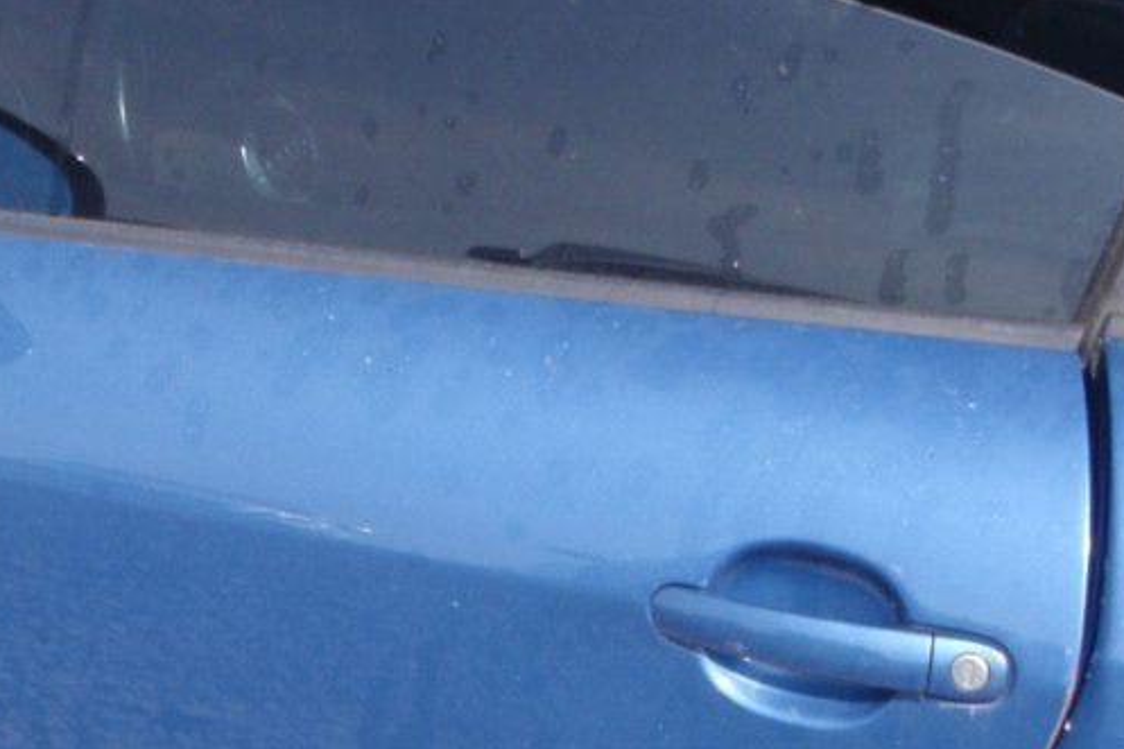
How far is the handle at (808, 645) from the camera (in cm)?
124.1
